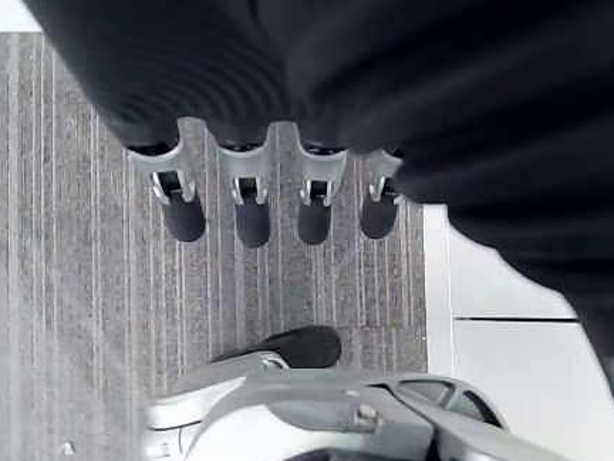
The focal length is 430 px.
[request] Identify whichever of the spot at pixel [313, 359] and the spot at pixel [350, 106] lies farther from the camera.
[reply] the spot at pixel [313, 359]
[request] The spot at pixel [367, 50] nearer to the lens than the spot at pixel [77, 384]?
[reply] yes
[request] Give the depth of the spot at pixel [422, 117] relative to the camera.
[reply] 6.7 centimeters
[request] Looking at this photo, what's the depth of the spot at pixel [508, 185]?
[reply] 6.7 centimeters
